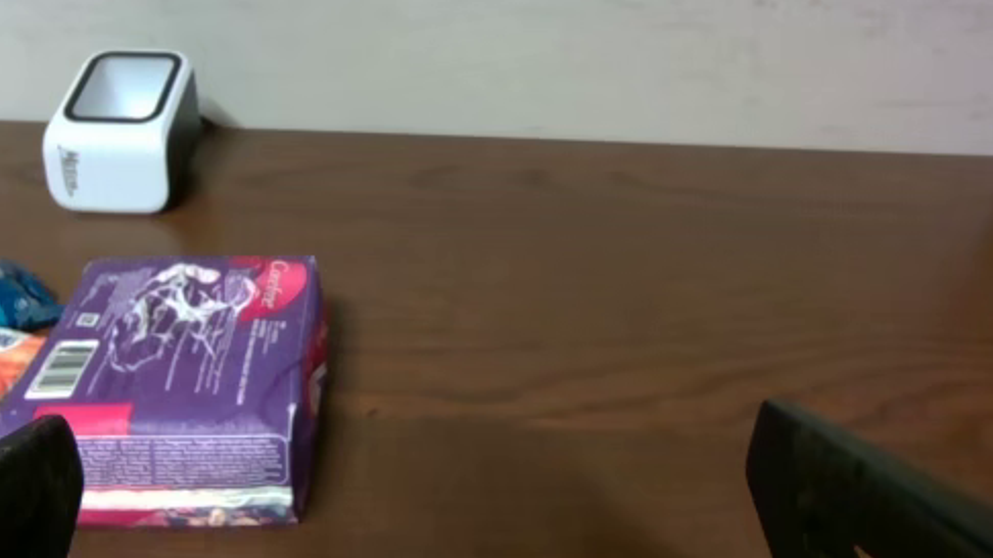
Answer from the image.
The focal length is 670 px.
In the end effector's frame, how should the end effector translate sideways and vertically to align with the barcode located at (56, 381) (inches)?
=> left 5.4 in and down 3.6 in
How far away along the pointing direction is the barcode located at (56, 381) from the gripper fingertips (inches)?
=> 5.4 in
